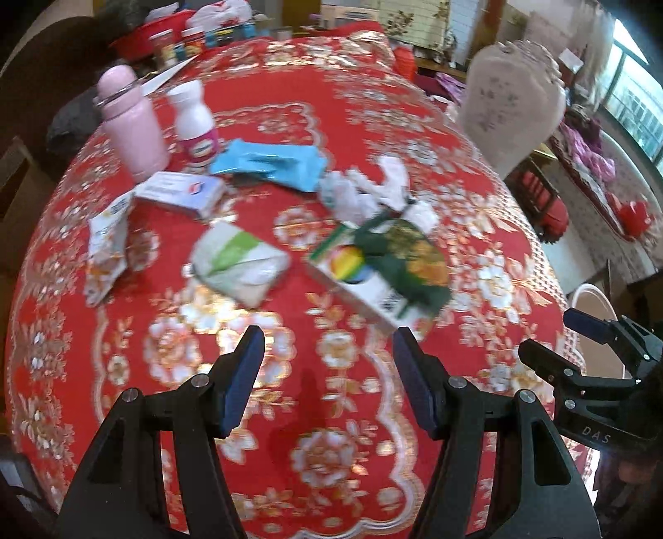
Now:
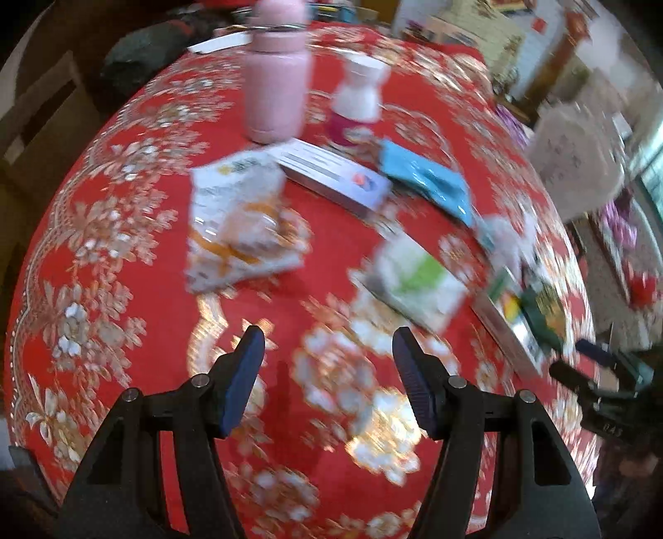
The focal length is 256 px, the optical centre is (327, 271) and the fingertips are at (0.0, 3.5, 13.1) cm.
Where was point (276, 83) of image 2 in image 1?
[129, 136]
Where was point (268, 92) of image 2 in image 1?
[127, 144]
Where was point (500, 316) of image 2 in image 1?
[327, 275]
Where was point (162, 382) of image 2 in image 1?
[81, 373]
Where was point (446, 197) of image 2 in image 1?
[283, 172]
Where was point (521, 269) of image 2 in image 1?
[380, 218]
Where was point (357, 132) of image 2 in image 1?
[201, 147]
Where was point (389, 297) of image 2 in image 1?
[205, 281]
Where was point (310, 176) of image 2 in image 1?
[156, 198]
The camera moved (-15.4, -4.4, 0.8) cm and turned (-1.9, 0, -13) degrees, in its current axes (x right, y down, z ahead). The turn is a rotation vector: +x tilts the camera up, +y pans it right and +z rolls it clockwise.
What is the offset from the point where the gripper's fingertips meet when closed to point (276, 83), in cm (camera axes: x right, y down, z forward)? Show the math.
Same point in image 1: (129, 136)
Lens distortion: too large to triangulate
Estimated depth ≈ 19.5 cm
Right of the camera ≈ -4.9 cm
Down from the camera ≈ -18.1 cm
Offset = (right, down, depth) - fingertips = (-4.9, -18.1, 19.5) - (0.0, 3.5, 13.1) = (-4.9, -21.6, 6.4) cm
Between the fingers? no
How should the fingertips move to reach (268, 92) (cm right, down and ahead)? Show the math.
Same point in image 1: (127, 144)
Lens distortion: too large to triangulate
Estimated depth ≈ 20.2 cm
Right of the camera ≈ -5.8 cm
Down from the camera ≈ -17.6 cm
Offset = (right, down, depth) - fingertips = (-5.8, -17.6, 20.2) - (0.0, 3.5, 13.1) = (-5.8, -21.1, 7.1) cm
Between the fingers? no
